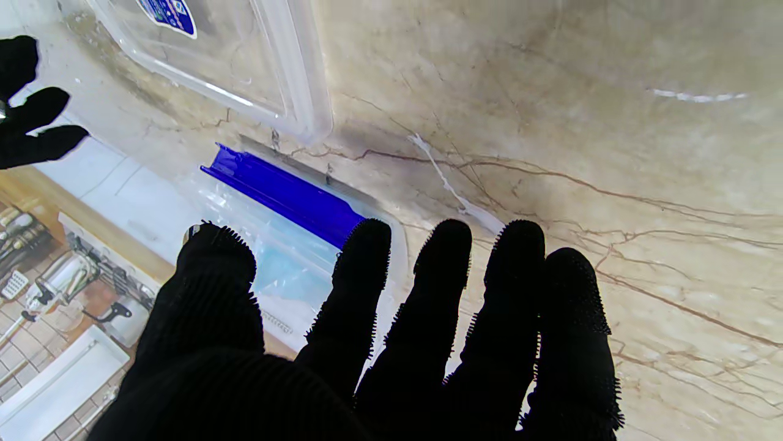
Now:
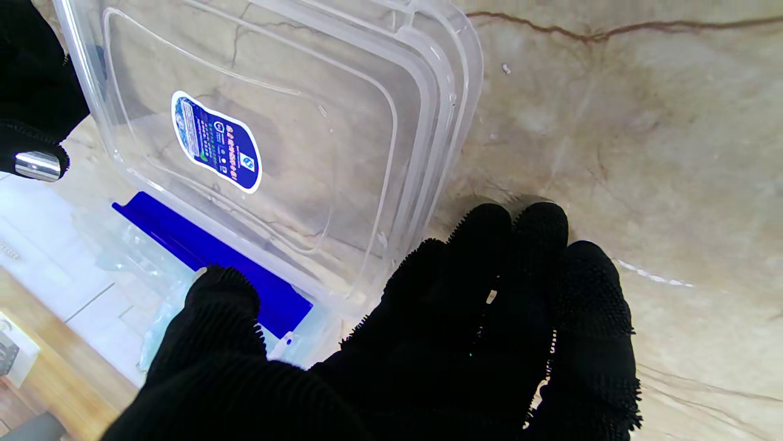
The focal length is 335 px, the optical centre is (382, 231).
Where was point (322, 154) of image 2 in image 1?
[344, 69]
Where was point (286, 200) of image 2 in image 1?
[329, 129]
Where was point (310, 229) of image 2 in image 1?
[356, 152]
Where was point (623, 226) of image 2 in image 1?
[646, 46]
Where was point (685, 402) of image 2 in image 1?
[763, 244]
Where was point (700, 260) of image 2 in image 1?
[743, 58]
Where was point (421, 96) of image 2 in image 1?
out of view
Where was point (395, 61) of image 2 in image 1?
out of view
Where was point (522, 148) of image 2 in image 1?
out of view
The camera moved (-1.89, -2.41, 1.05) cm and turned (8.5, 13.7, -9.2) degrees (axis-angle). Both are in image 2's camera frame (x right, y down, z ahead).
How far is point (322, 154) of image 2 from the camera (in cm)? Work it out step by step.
In image 1: (344, 69)
Lens distortion: small
With the camera's turn undone = (344, 69) rotated by (-8.5, -13.7, 9.2) degrees = (287, 110)
Parallax in y = 110 - 154 = -44 px
Pixels from centre = 110 - 231 = -121 px
Depth = (focal length * move down - pixels from centre * move ahead) / parallax = (335 * (-2.41) - (-121) * 1.05) / (-44) = (-807.35 - (-127.05)) / (-44) = -680.3 / (-44) = 15.5 cm
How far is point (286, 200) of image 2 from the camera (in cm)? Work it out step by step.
In image 1: (329, 129)
Lens distortion: small
With the camera's turn undone = (329, 129) rotated by (-8.5, -13.7, 9.2) degrees = (260, 163)
Parallax in y = 163 - 200 = -37 px
Pixels from centre = 163 - 231 = -68 px
Depth = (focal length * move down - pixels from centre * move ahead) / parallax = (335 * (-2.41) - (-68) * 1.05) / (-37) = (-807.35 - (-71.4)) / (-37) = -735.95 / (-37) = 19.9 cm
